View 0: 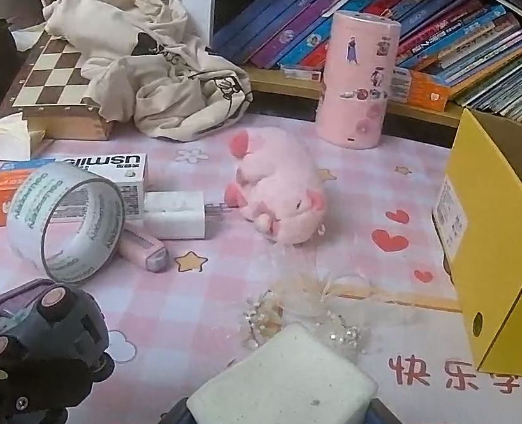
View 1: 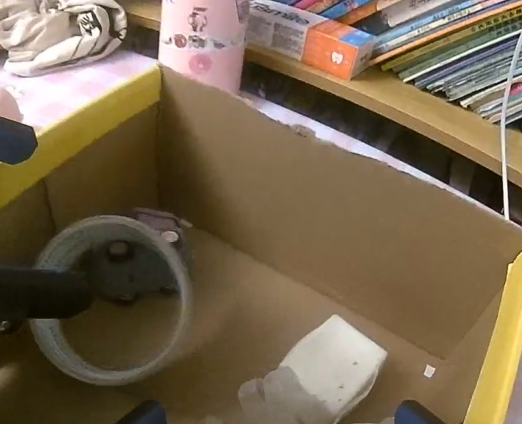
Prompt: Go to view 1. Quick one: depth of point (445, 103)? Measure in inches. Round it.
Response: 19 in

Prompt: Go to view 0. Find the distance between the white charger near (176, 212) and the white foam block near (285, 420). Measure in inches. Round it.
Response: 11 in

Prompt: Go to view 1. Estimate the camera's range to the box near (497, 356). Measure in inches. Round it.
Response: 6 in

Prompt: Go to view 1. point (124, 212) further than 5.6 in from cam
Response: yes

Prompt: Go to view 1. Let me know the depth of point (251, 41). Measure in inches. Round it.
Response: 20 in

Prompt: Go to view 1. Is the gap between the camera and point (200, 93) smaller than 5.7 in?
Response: no

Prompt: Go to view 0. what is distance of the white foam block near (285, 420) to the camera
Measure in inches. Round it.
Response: 5 in

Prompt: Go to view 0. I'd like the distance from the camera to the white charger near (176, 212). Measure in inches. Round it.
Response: 15 in

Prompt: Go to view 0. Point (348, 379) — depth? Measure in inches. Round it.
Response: 5 in

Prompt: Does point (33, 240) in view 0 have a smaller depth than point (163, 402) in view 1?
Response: no

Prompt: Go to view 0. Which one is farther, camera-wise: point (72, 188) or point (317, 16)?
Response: point (317, 16)

